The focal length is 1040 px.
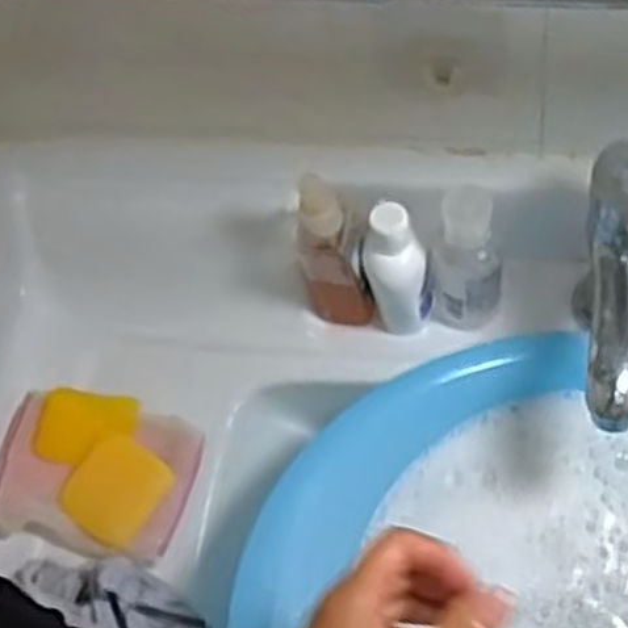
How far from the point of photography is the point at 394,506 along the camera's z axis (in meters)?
0.632

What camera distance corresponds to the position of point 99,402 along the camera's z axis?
0.667 metres

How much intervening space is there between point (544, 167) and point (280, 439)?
0.248m

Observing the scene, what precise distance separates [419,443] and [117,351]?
20.9 cm

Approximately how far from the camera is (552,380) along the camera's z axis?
63.2 cm

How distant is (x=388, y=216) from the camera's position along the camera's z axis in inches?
23.23

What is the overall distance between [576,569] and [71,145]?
40.9cm

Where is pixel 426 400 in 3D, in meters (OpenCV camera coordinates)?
(0.069, 0.052, 0.619)

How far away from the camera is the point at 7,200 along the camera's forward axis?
689 mm

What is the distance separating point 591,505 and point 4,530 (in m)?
0.354

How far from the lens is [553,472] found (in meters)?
0.620

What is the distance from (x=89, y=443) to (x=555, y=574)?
0.293m

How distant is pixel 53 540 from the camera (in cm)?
66.5

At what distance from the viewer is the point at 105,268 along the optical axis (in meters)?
0.693

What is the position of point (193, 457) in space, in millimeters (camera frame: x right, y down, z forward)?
(-72, 90, 661)

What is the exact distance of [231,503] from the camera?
2.195 ft

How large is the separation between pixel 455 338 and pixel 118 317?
0.219m

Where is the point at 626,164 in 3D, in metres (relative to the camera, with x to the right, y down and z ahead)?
(0.163, -0.078, 0.524)
